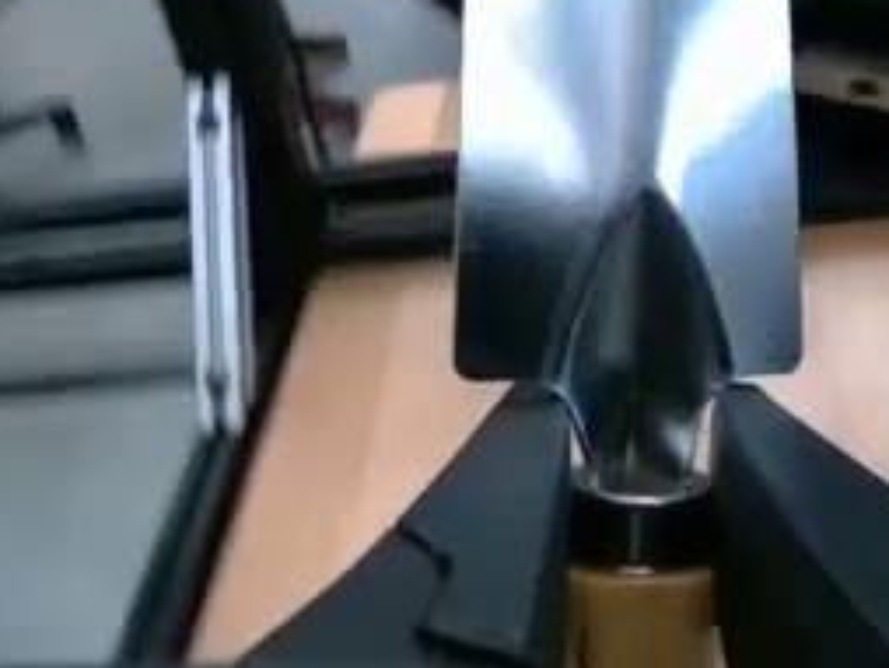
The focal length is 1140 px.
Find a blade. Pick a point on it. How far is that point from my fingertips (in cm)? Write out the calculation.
Where the fingertips would meet: at (644, 437), depth ≈ 10.9 cm
Blade: at (624, 148), depth ≈ 10.6 cm
Forward = object depth - fingertip depth = 10.6 - 10.9 = -0.3 cm
Right of the fingertips ≈ -0.2 cm
Down from the fingertips ≈ -2.7 cm
Straight-line distance = sqrt(forward^2 + right^2 + down^2) = sqrt((-0.3)^2 + (-0.2)^2 + (-2.7)^2) = 2.7 cm
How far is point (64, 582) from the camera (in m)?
1.515
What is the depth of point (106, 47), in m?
2.899
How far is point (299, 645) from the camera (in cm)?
6.1
